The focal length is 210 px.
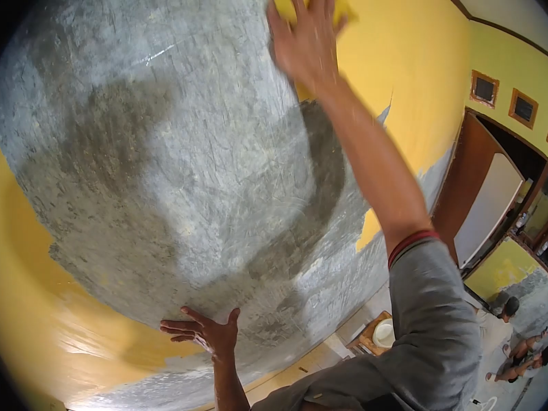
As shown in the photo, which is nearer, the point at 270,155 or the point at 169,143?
the point at 169,143

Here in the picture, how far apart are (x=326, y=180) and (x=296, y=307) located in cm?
50.0

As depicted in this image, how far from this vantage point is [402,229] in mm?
258

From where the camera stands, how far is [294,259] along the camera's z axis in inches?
19.24

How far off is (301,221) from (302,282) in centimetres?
26.0

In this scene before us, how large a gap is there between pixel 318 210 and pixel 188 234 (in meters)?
0.268

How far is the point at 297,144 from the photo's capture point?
313mm

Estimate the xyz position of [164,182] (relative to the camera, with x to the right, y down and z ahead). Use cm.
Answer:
(-12.9, -2.7, 22.3)

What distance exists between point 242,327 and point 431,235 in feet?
1.800

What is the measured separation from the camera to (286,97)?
0.258 meters

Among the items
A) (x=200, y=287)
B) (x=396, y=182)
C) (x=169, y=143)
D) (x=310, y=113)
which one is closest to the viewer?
(x=169, y=143)

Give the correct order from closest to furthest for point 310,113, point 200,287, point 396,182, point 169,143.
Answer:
point 169,143 → point 396,182 → point 310,113 → point 200,287

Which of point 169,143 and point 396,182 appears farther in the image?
point 396,182

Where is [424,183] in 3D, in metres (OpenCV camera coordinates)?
(0.819, -0.122, 0.932)

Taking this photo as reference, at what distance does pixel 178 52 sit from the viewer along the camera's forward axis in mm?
154

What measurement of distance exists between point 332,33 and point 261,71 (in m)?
0.113

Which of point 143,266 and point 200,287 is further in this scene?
point 200,287

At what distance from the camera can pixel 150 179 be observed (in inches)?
8.32

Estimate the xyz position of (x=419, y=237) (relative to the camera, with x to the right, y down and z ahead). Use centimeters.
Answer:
(19.5, 4.3, 23.1)

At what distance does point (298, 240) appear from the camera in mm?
455

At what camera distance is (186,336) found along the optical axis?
14.84 inches

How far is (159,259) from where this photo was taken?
0.269 metres

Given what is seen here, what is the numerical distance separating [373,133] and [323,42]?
131 millimetres
